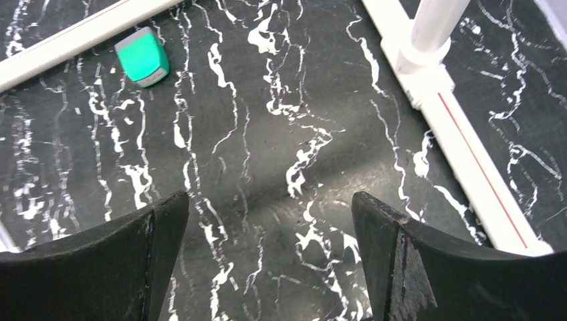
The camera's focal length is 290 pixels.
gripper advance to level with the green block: 188 mm
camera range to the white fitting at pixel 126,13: 309 mm
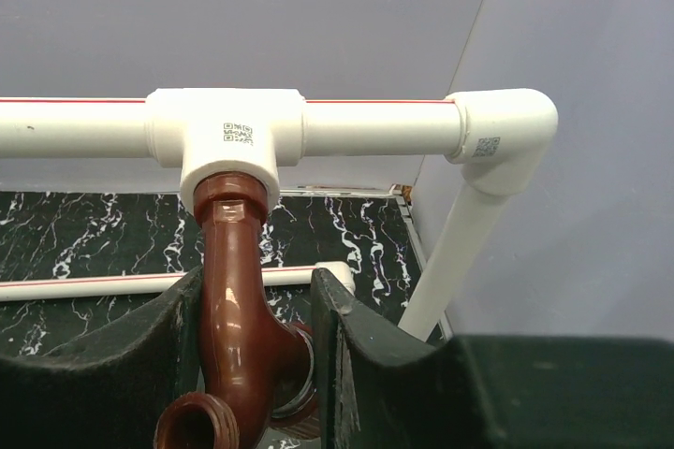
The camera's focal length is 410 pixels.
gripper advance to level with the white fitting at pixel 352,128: 63 mm
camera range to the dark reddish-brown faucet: 111 mm
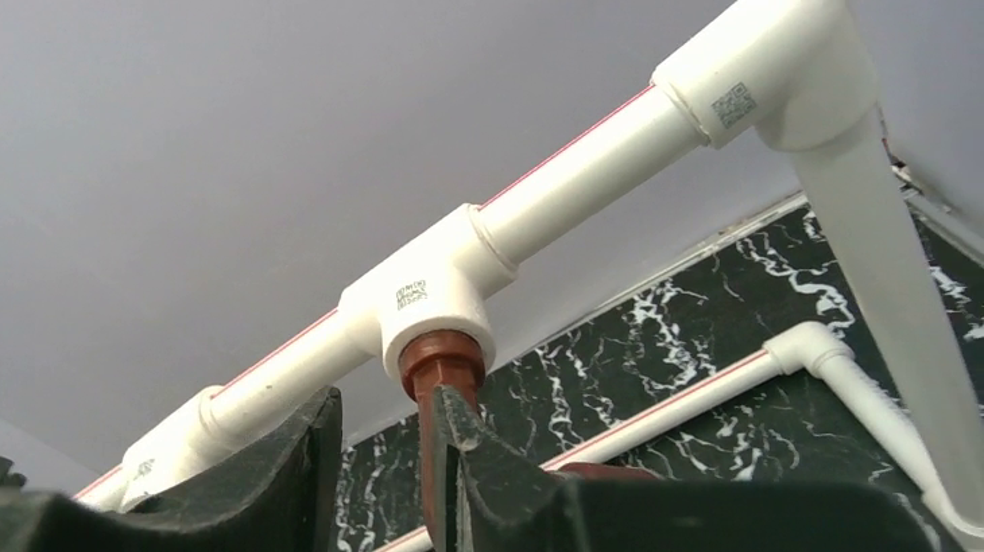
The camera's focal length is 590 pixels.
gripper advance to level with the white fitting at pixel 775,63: 80 mm
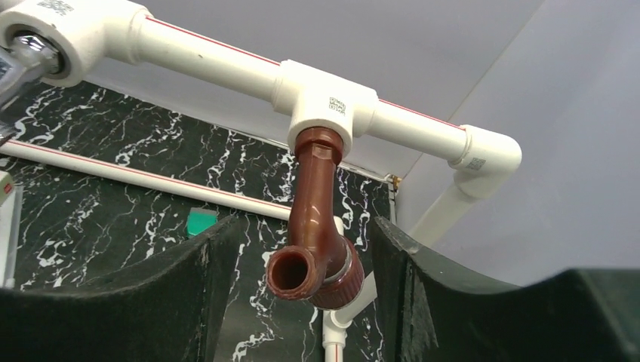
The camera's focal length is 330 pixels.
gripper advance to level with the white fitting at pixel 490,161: 74 mm
